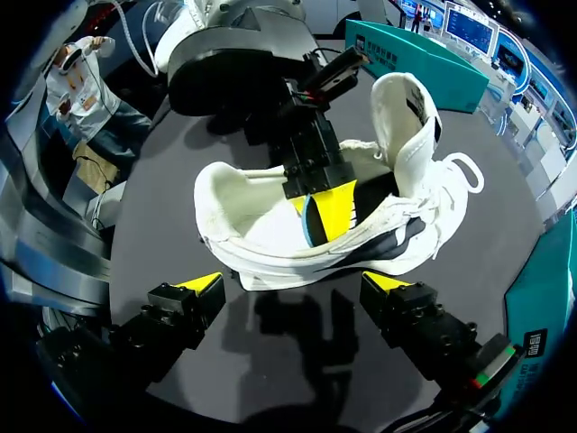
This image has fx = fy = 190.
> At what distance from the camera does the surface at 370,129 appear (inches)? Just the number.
11.1
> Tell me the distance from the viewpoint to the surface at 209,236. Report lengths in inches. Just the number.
4.2
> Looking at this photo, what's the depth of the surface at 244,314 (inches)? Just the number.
6.8
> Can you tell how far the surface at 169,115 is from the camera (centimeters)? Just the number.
37.4
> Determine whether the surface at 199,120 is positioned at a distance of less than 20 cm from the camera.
No
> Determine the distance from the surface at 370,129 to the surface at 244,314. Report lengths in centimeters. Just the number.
32.0
